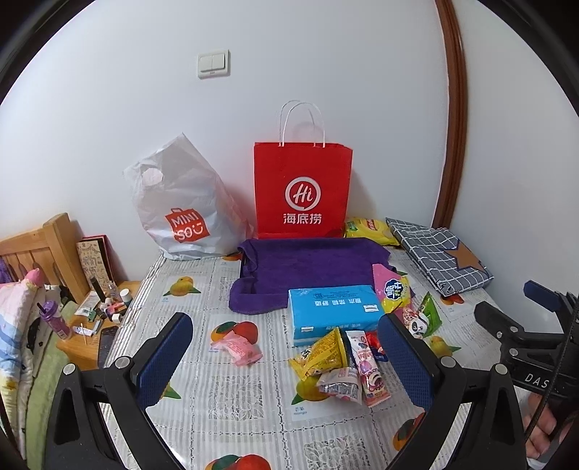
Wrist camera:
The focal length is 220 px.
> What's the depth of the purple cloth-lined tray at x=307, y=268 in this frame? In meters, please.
0.523 m
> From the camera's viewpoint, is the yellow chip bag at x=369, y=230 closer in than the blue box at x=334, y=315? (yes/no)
no
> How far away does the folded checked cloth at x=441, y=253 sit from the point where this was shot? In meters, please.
0.564 m
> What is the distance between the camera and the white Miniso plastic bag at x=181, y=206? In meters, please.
0.444 m
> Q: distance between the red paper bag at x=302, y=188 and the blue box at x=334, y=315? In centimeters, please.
31.0 cm
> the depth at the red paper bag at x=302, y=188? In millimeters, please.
511 mm
